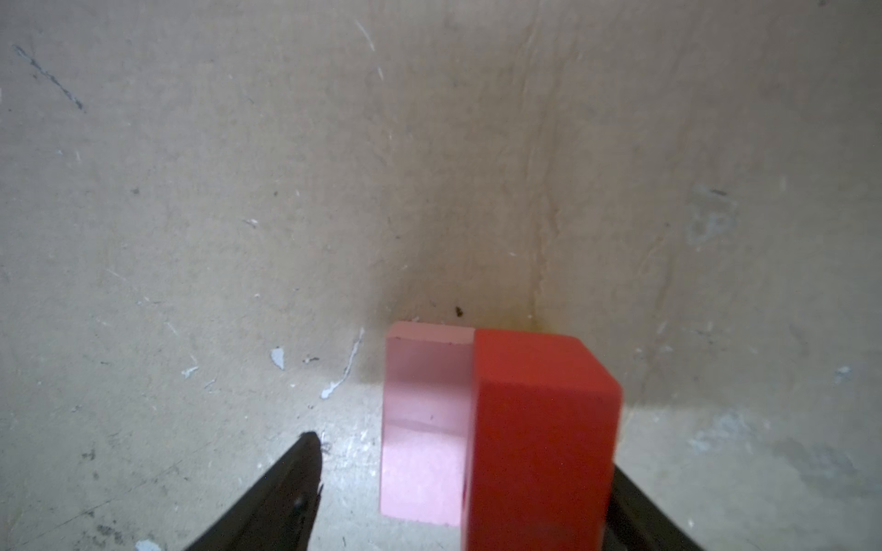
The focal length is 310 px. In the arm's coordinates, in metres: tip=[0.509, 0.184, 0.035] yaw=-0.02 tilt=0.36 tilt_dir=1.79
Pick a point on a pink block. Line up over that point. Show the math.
Pink block: at (427, 387)
Going straight down, the gripper lands at: (438, 441)
Offset right in the image ≈ -0.003 m
Offset up in the image ≈ 0.017 m
Image right, in the arm's axes = (cos(yaw), sin(yaw)) = (cos(-0.02), sin(-0.02)) = (1.000, -0.020)
Image up, in the arm's axes = (-sin(yaw), cos(yaw)) = (0.020, 1.000)
Move = offset right × image right + offset up × image up = -0.003 × (1.000, -0.020) + 0.017 × (0.020, 1.000) = (-0.003, 0.017) m
New position = tip + move = (0.509, 0.184) + (-0.003, 0.017) = (0.506, 0.201) m
Length of the move = √((-0.003)² + 0.017²) = 0.017 m
Already lined up (within 0.02 m)? 0.017 < 0.02, so yes
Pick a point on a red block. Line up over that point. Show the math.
Red block: at (546, 400)
Going straight down, the gripper lands at: (438, 441)
Offset right in the image ≈ 0.025 m
Offset up in the image ≈ 0.030 m
Image right, in the arm's axes = (cos(yaw), sin(yaw)) = (cos(-0.02), sin(-0.02)) = (1.000, -0.020)
Image up, in the arm's axes = (-sin(yaw), cos(yaw)) = (0.020, 1.000)
Move = offset right × image right + offset up × image up = 0.025 × (1.000, -0.020) + 0.030 × (0.020, 1.000) = (0.026, 0.029) m
New position = tip + move = (0.509, 0.184) + (0.026, 0.029) = (0.535, 0.213) m
Length of the move = √(0.026² + 0.029²) = 0.039 m
Already lined up (within 0.02 m)? 0.039 ≥ 0.02, so no
